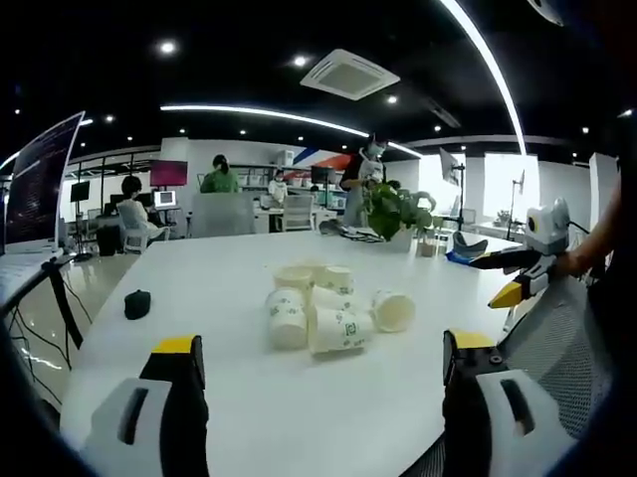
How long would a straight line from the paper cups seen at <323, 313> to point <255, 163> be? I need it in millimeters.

approx 5562 millimeters

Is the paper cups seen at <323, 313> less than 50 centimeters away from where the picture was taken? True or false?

true

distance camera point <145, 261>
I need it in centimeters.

Approximately 57.2 centimeters.

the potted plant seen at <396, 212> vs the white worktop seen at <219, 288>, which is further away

The potted plant is more distant.

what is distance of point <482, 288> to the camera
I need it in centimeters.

47.5 centimeters from the camera.

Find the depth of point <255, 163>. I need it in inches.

Looks like 201.6 inches.

